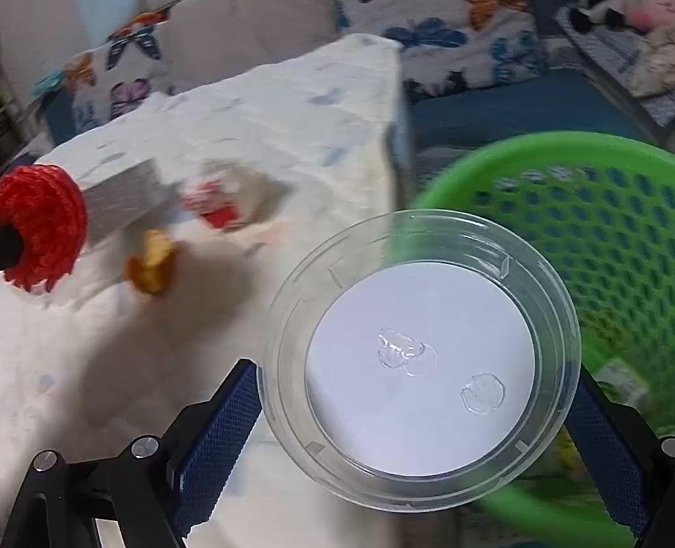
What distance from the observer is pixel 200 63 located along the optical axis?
3.543 feet

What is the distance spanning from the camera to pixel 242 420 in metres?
0.105

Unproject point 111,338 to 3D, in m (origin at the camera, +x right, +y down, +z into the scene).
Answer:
(-0.161, 0.046, 0.245)

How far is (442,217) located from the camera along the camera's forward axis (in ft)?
0.420

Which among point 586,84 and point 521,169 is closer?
point 521,169

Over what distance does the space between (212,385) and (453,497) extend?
0.142 m

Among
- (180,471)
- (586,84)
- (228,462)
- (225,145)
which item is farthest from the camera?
(586,84)

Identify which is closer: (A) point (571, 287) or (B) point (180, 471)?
(B) point (180, 471)

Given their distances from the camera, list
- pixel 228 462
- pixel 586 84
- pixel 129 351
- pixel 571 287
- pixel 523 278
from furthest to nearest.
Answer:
pixel 586 84
pixel 571 287
pixel 129 351
pixel 523 278
pixel 228 462

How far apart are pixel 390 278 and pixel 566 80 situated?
1.169 meters

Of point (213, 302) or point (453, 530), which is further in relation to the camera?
point (213, 302)

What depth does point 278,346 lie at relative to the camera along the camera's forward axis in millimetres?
130

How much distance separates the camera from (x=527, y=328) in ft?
0.366

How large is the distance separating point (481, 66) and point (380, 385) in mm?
1103

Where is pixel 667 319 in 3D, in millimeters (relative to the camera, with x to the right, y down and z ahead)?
(283, 44, 256)

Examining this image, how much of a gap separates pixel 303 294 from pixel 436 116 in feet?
3.082

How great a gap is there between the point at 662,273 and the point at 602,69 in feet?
2.868

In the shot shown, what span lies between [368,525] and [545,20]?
134.2 cm

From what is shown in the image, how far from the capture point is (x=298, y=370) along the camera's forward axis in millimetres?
125

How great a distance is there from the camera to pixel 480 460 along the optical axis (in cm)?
9.7

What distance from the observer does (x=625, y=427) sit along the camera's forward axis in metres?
0.067

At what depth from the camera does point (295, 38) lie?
3.279 feet

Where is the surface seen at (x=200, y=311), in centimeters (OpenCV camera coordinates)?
(-8.5, 2.3, 23.6)
